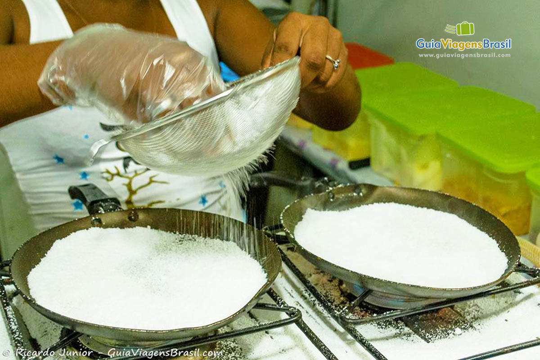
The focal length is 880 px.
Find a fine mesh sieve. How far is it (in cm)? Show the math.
Pixel: (217, 126)
Edge pixels: (91, 162), (298, 92)
Size in the image = sqrt((298 - 91)^2 + (162 - 92)^2) = 219 px
True size: about 19.8 cm
Depth = focal length * true size / size in the image = 880 * 19.8 / 219 = 79.6 cm
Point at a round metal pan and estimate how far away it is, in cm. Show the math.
Pixel: (159, 223)
Edge pixels: (11, 273), (277, 251)
Size in the image = sqrt((277 - 11)^2 + (273 - 251)^2) = 267 px
True size: about 27.0 cm
Depth = focal length * true size / size in the image = 880 * 27.0 / 267 = 89.0 cm
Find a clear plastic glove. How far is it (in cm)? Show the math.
Pixel: (128, 74)
Edge pixels: (44, 68), (222, 81)
Size in the image = sqrt((222 - 44)^2 + (81 - 68)^2) = 178 px
True size: about 17.0 cm
Depth = focal length * true size / size in the image = 880 * 17.0 / 178 = 84.0 cm
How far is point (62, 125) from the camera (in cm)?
111.1
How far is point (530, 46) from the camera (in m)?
1.201
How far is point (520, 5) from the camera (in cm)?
120.8
